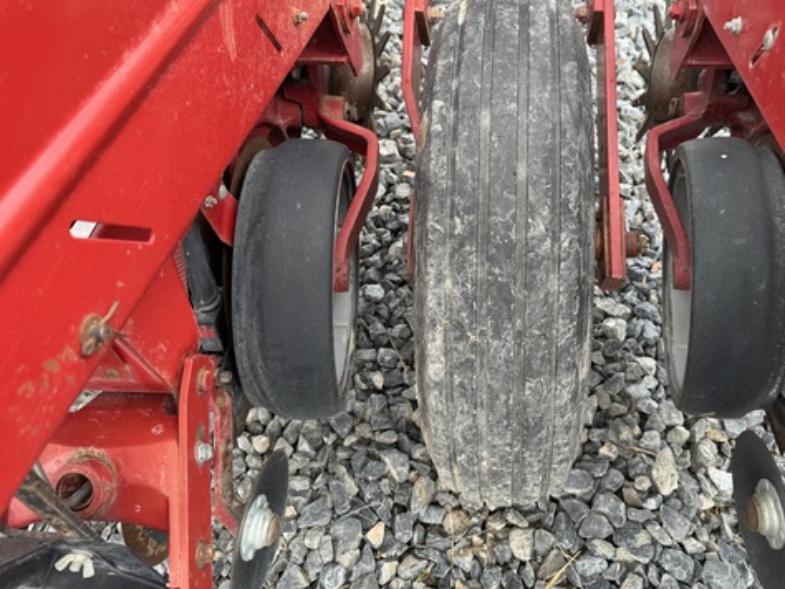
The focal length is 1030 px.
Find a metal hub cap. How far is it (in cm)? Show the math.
Position in the image: (765, 513)
Endpoints: (759, 480), (775, 548)
Size in pixels = √((775 − 759)² + (548 − 480)²) = 70 px
Actual size ≈ 7.5 cm
Distance = focal length × actual size / size in pixels = 1030 × 7.5 / 70 = 110.4 cm
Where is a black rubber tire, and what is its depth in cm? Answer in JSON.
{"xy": [504, 247], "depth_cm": 110.5}
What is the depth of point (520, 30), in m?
1.227
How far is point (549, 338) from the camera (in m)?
1.117
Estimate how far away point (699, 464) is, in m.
1.520
